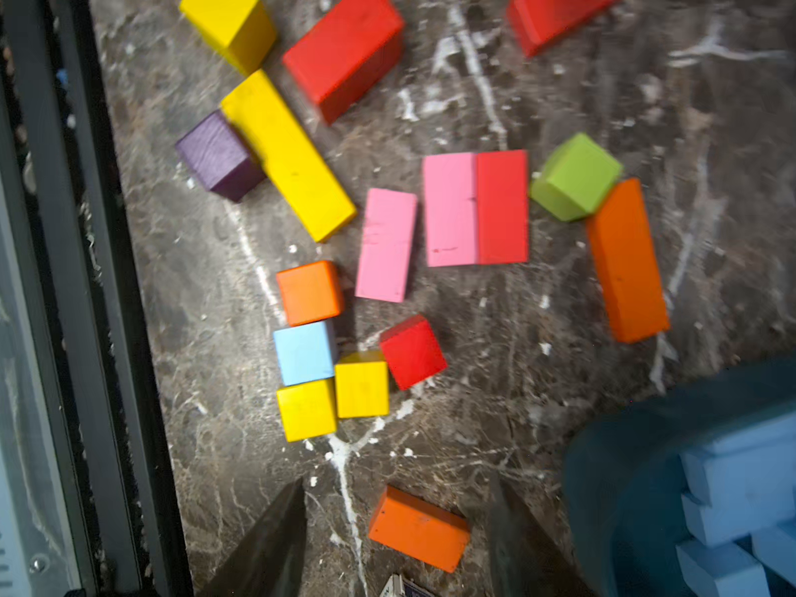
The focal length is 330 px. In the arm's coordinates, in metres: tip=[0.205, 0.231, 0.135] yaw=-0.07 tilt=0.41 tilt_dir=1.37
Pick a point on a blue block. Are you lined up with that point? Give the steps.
Blue block: at (306, 349)
Spot straight below the gripper: (382, 391)
Error right in the picture ~ -0.043 m
Error up in the picture ~ 0.022 m
Picture right, in the arm's axes = (cos(yaw), sin(yaw)) = (cos(-0.07), sin(-0.07)) = (0.998, -0.070)
Picture up, in the arm's axes = (-sin(yaw), cos(yaw)) = (0.070, 0.998)
Move = error right * picture right + error up * picture up = -0.043 * (0.998, -0.070) + 0.022 * (0.070, 0.998) = (-0.041, 0.025) m
Goal = tip + move = (0.205, 0.231) + (-0.041, 0.025) = (0.164, 0.256) m
Distance to move = sqrt((-0.041)**2 + 0.025**2) = 0.048 m
Lined up (within 0.02 m)? 0.048 >= 0.02, so no
